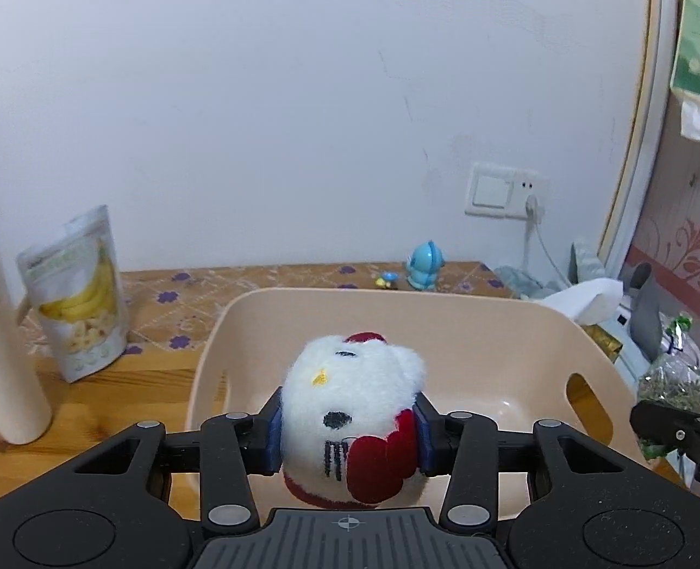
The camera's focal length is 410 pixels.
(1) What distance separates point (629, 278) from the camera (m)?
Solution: I'd say 0.632 m.
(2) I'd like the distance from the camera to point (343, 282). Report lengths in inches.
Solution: About 23.4 in from the camera.
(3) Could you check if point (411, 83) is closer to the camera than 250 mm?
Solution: No.
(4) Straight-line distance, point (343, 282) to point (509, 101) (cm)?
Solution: Roughly 40.2 cm in a straight line.
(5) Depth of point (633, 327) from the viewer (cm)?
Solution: About 52.3 cm from the camera.
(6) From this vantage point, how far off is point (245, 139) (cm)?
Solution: Maybe 51.7 cm.
